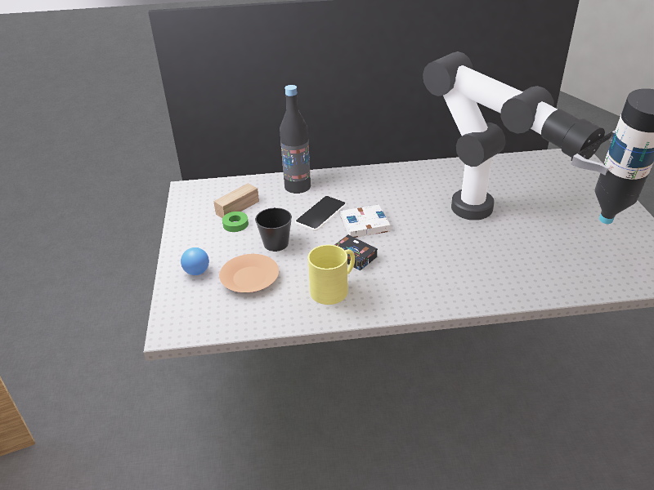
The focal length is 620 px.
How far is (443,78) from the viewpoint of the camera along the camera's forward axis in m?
1.47

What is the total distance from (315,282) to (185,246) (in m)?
0.41

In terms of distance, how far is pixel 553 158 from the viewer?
1.85 metres

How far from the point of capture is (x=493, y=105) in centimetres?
144.3

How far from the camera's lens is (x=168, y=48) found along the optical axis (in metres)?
1.84

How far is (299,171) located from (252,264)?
343mm

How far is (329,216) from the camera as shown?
163.5 cm

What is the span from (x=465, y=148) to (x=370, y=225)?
303 mm

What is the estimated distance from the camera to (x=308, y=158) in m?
1.70

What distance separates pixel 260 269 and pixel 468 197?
0.57 m

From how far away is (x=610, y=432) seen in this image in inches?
74.18

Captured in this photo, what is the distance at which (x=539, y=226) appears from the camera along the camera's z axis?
1584 mm

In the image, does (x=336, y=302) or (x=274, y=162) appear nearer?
(x=336, y=302)

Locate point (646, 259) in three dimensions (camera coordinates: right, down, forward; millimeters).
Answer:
(761, 34, 1469)

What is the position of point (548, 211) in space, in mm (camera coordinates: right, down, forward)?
(587, -88, 1634)

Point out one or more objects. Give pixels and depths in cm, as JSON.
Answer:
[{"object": "bottle", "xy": [294, 146], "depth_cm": 164.9}, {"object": "box", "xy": [365, 221], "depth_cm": 158.5}]

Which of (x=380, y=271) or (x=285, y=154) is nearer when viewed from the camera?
(x=380, y=271)
